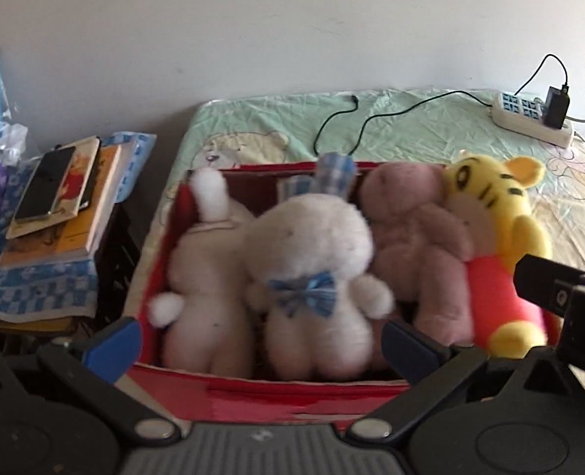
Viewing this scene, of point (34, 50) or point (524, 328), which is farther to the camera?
point (34, 50)

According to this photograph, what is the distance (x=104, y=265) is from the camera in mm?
496

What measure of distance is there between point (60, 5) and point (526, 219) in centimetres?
77.5

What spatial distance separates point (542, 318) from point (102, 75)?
2.571 ft

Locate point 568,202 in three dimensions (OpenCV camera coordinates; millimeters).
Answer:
(419, -49, 442)

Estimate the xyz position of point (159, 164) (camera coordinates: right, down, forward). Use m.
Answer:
(-0.300, -0.166, 0.792)

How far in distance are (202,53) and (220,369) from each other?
57.6 centimetres

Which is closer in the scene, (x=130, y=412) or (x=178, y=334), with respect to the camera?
(x=130, y=412)

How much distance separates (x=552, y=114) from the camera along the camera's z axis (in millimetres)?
498

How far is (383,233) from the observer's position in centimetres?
25.3

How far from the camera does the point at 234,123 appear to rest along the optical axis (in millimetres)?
614

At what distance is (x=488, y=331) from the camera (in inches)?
8.01

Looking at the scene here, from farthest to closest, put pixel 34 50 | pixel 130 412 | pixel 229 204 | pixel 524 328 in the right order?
pixel 34 50 > pixel 229 204 > pixel 524 328 > pixel 130 412

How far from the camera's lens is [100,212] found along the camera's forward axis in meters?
0.49

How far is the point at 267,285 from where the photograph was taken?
0.23 m

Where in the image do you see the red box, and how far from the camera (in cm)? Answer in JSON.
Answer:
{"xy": [293, 397], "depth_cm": 19.9}

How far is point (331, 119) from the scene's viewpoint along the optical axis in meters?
0.60

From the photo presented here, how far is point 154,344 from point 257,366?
75mm
